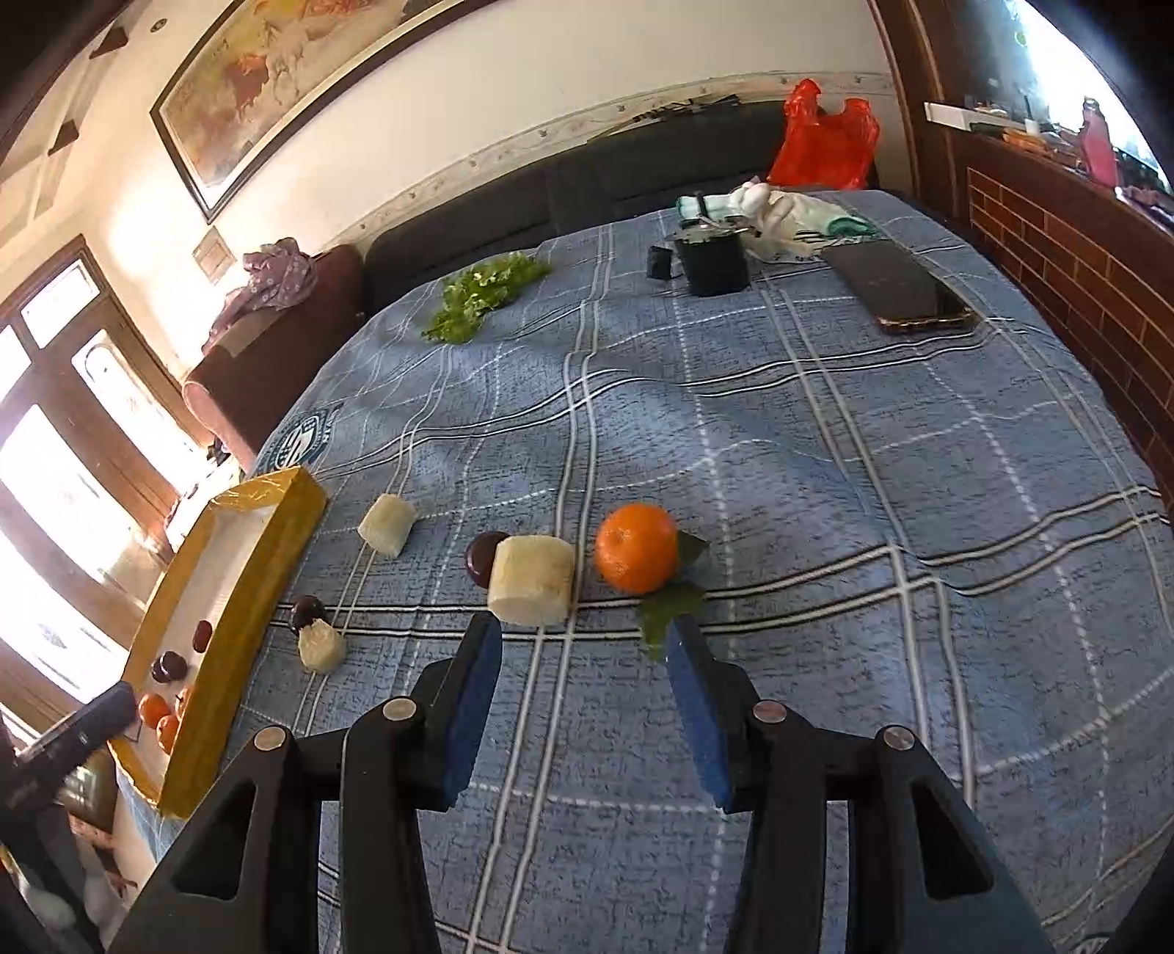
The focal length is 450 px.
**Question:** How far apart, point to point, are the green leaf near (682, 597) and the blue checked cloth near (935, 525)? Round it. Reply in plain English.
**Answer:** Estimated: 5 inches.

